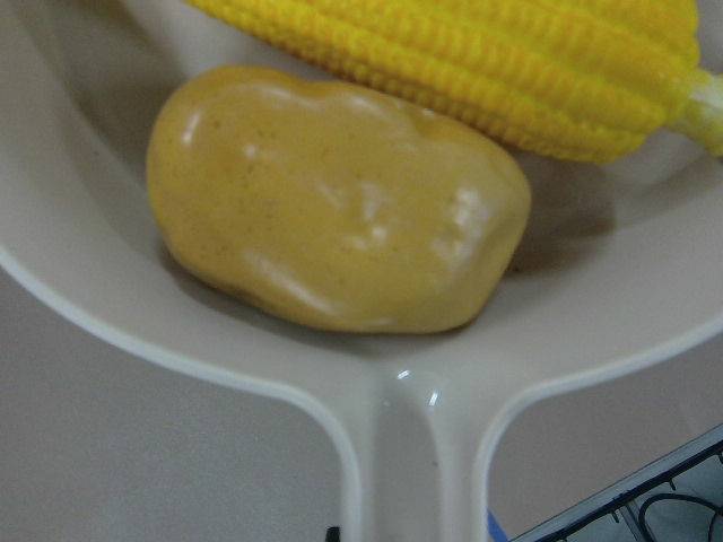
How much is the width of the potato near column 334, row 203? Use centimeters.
Somewhere near 5.3 cm.

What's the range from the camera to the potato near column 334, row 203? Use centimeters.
10.9 cm from the camera.

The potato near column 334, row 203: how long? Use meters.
Probably 0.084 m.

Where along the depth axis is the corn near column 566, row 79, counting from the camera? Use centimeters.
The depth is 11.5 cm.

